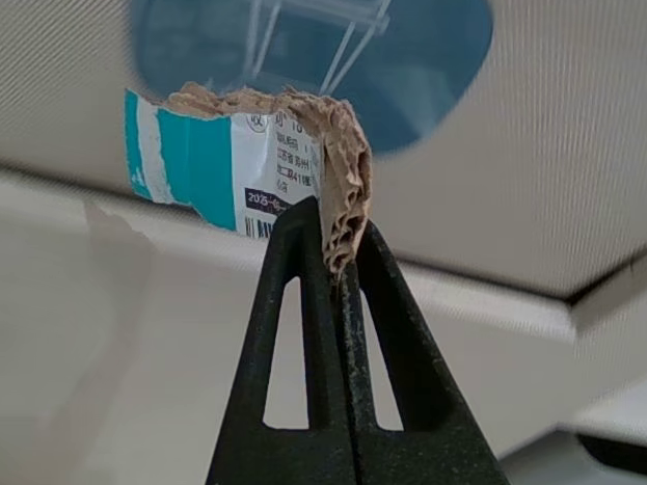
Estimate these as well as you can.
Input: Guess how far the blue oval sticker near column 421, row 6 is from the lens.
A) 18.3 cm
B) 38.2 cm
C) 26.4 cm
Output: A
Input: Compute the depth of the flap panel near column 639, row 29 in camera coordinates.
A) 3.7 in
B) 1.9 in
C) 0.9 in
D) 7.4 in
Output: D
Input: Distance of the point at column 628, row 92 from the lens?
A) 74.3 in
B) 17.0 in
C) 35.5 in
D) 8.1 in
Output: D
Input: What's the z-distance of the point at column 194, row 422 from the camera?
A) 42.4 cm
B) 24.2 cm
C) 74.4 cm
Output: A
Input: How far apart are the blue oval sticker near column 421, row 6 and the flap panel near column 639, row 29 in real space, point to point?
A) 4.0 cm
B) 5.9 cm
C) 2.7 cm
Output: B
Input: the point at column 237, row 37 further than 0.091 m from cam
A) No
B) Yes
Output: B
